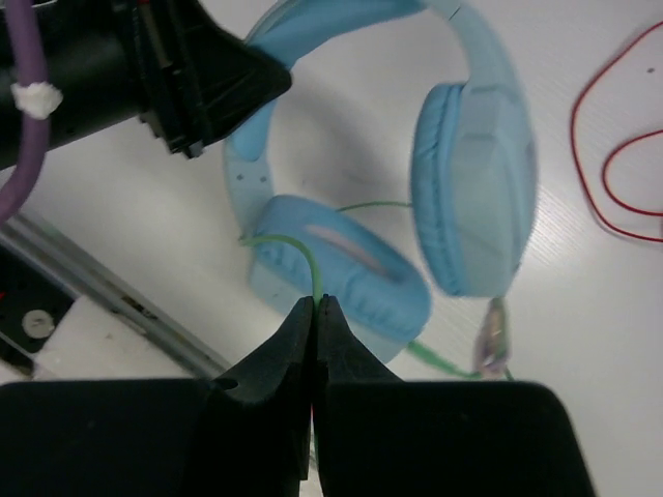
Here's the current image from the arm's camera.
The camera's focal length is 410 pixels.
(1) distance camera the point at <618, 216>
A rough figure will do. Tell me briefly.
Solution: 39 cm, roughly.
(2) Compare the depth of the point at <270, 383> and the point at <617, 245>; which is closer to the camera? Tell me briefly.
Solution: Should be the point at <270, 383>.
(3) Can you estimate how far the point at <81, 369> is from the point at <618, 216>? A rough figure will do. Tell me briefly.
Solution: approx 56 cm
(4) Are the camera and the point at <116, 66> less than 30 cm apart?
Solution: Yes
